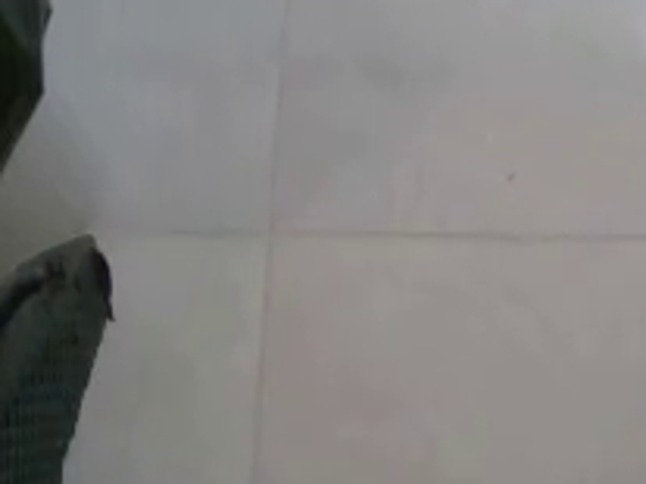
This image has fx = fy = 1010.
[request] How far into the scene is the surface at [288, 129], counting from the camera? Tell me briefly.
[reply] Somewhere near 74.2cm.
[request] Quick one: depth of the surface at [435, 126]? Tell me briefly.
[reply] Roughly 74.8cm.
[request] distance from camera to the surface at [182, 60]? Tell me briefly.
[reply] 74.7cm, roughly.
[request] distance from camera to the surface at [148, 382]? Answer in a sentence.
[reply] The camera is 70.2cm from the surface at [148, 382].
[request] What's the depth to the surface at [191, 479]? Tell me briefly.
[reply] Approximately 69.1cm.
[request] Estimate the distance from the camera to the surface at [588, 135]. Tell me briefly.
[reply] Roughly 73.3cm.
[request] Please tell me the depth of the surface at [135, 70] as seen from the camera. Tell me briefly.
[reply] Somewhere near 74.4cm.
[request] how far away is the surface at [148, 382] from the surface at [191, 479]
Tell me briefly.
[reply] Around 7.2cm, point to point.
